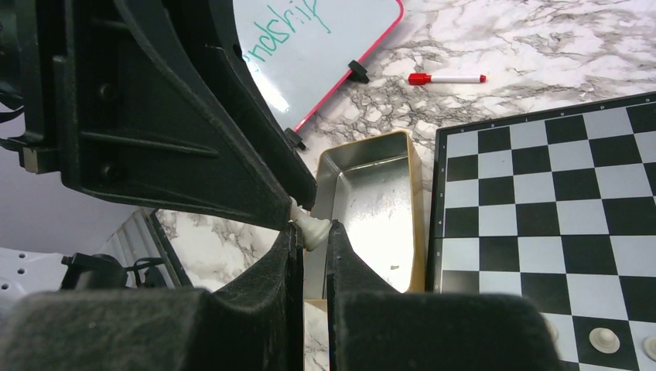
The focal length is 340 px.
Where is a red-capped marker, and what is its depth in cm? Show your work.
Location: (420, 79)
Opposite edges: (408, 78), (486, 78)
Apparent size = 486 - 408 = 78 px
Actual size: about 10.3 cm
Depth = focal length * actual size / apparent size = 340 * 10.3 / 78 = 44.9 cm
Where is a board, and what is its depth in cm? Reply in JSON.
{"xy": [543, 214], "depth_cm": 28.9}
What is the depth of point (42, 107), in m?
0.12
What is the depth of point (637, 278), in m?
0.24
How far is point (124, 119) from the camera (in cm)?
12.7
